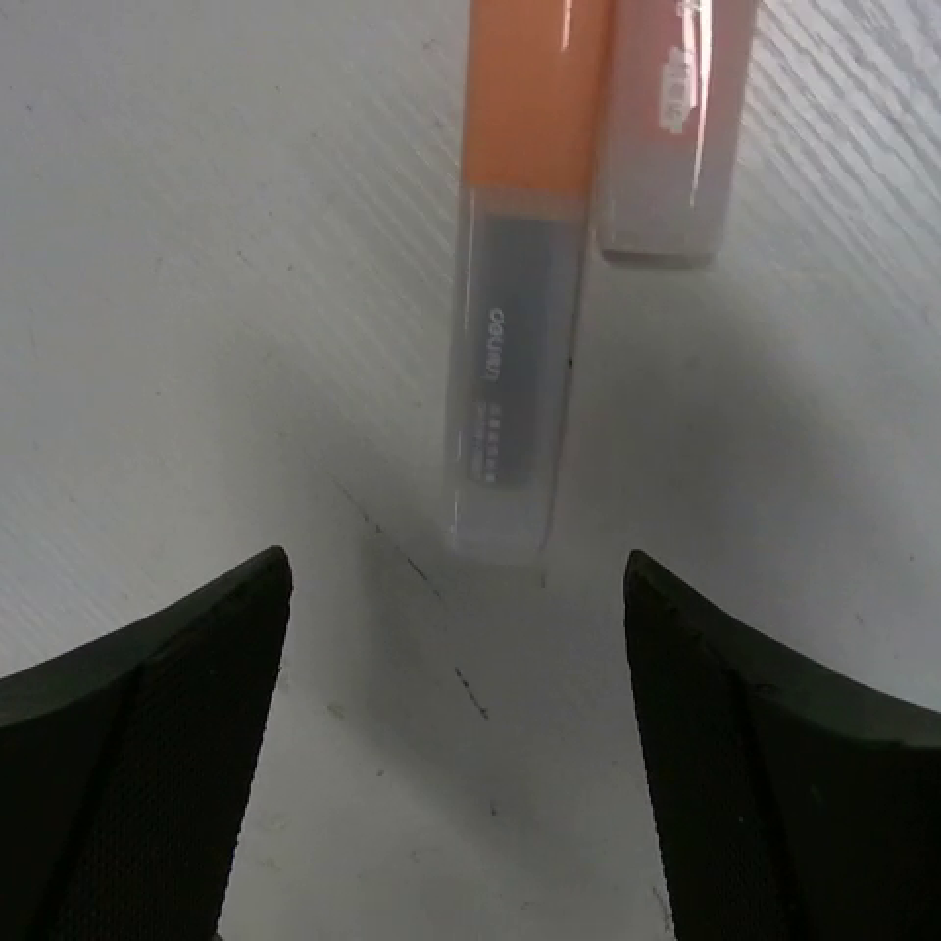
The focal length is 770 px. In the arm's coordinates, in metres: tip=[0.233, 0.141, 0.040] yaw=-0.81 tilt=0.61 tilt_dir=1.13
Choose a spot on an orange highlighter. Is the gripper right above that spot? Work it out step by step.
Orange highlighter: at (536, 49)
Going straight down, the gripper lands at: (484, 525)
Gap right in the image ≈ 0.012 m
Gap up in the image ≈ 0.091 m
Image right, in the arm's axes = (cos(yaw), sin(yaw)) = (cos(-0.81), sin(-0.81)) = (0.689, -0.724)
Image up, in the arm's axes = (-sin(yaw), cos(yaw)) = (0.724, 0.689)
Move = gap right × image right + gap up × image up = 0.012 × (0.689, -0.724) + 0.091 × (0.724, 0.689) = (0.074, 0.054) m
Target = tip + move = (0.233, 0.141) + (0.074, 0.054) = (0.307, 0.195) m
Length of the move = √(0.074² + 0.054²) = 0.092 m
Lined up (within 0.02 m)? 0.092 ≥ 0.02, so no
